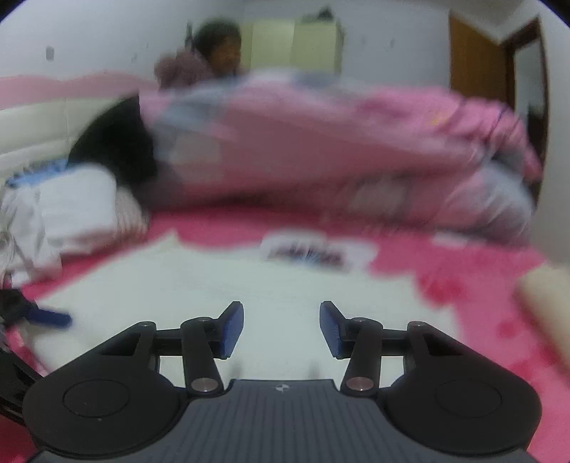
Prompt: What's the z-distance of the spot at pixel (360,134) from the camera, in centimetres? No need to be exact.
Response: 41 cm

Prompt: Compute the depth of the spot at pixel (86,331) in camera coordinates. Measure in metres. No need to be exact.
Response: 0.19 m

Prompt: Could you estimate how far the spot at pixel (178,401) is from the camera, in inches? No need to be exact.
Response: 2 in

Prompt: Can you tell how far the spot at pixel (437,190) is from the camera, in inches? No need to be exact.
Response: 20 in

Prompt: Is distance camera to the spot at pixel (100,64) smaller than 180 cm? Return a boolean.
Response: true

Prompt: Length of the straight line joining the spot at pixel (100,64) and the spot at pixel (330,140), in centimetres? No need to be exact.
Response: 142 cm

